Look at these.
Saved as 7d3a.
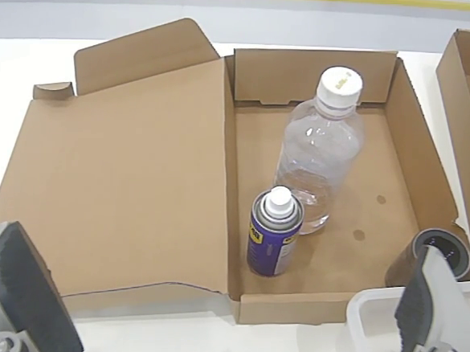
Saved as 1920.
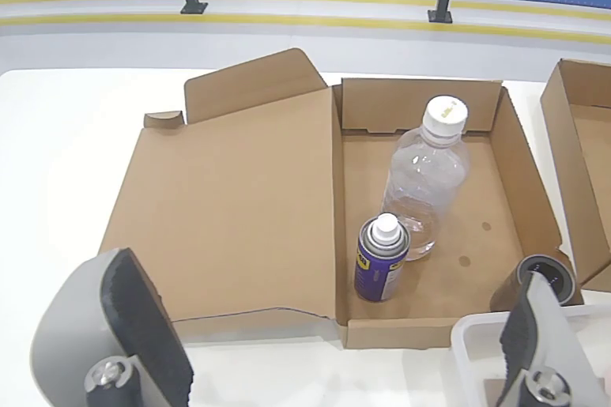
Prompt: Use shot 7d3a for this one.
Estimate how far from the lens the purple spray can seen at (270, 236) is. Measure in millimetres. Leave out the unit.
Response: 325

